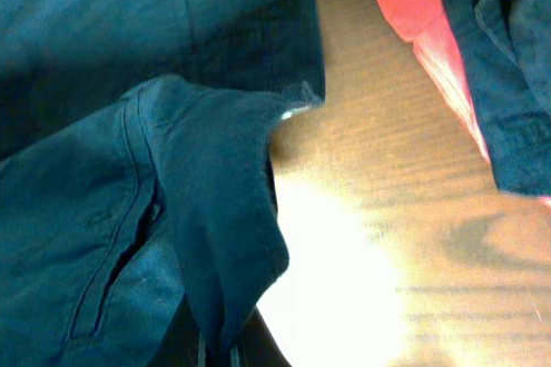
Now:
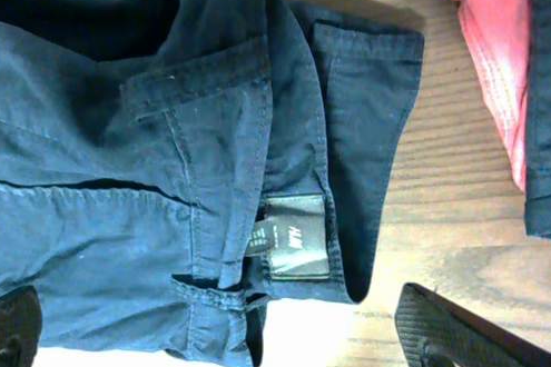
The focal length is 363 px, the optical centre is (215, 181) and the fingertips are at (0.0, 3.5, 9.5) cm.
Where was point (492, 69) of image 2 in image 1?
[443, 80]
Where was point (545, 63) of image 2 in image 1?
[471, 69]
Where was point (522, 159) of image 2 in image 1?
[481, 137]
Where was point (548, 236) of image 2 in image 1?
[516, 190]
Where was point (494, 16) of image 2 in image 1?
[434, 47]
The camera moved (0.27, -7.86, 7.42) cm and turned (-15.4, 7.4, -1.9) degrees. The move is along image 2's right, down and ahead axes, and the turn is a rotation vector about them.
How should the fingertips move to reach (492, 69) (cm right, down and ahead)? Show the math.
In image 1: (443, 80)
Lens distortion: small
Corrected for the turn = (443, 80) rotated by (15.4, -7.4, 1.9) degrees = (408, -17)
Parallax in y = -17 − 69 = -86 px
Pixels from centre = -17 − 181 = -198 px
Depth = (focal length × move down − pixels from centre × move ahead) / parallax = (363 × (-7.86) − (-198) × 7.42) / (-86) = (-2853.18 − (-1469.16)) / (-86) = -1384.02 / (-86) = 16.1 cm
Right of the camera ≈ 12.5 cm
Down from the camera ≈ -5.0 cm
From the fingertips = (right, down, depth) − fingertips = (12.5, -5.0, 16.1) − (0.0, 3.5, 9.5) = (12.5, -8.5, 6.6) cm
If I closed now, would that point be between the fingertips? no
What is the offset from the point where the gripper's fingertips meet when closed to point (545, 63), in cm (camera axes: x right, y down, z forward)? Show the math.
In image 1: (471, 69)
Lens distortion: small
Corrected for the turn = (471, 69) rotated by (15.4, -7.4, 1.9) degrees = (437, -27)
Parallax in x = 437 − 545 = -108 px
Pixels from centre = 437 − 215 = 222 px
Depth = (focal length × move right − pixels from centre × move ahead) / parallax = (363 × 0.27 − 222 × 7.42) / (-108) = (98.01 − 1647.24) / (-108) = -1549.23 / (-108) = 14.3 cm
Right of the camera ≈ 13.2 cm
Down from the camera ≈ -4.7 cm
From the fingertips = (right, down, depth) − fingertips = (13.2, -4.7, 14.3) − (0.0, 3.5, 9.5) = (13.2, -8.2, 4.8) cm
If I closed now, would that point be between the fingertips? no
